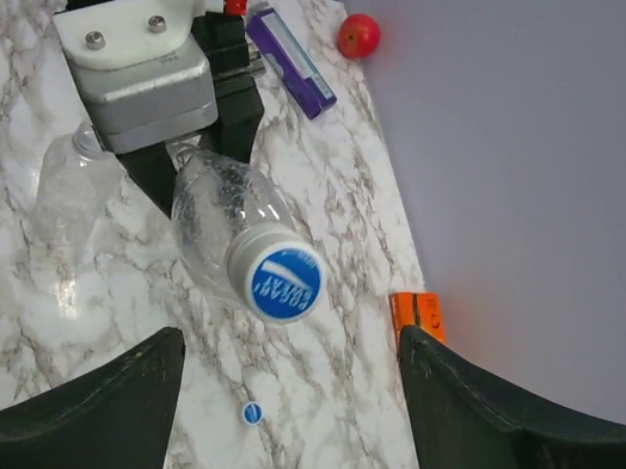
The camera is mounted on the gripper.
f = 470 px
Is the gripper to the left or right of the bottle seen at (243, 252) in the image? right
Hey, if I nudge the gripper 70 mm forward, are the fingertips going to end up past the bottle? yes
So if the bottle seen at (243, 252) were to go to where the cap seen at (275, 272) is, what's that move in the camera's left/right, up/down and forward/back? (Unit: millimeters) Use signs: + is right and down and forward. [11, 7, -6]
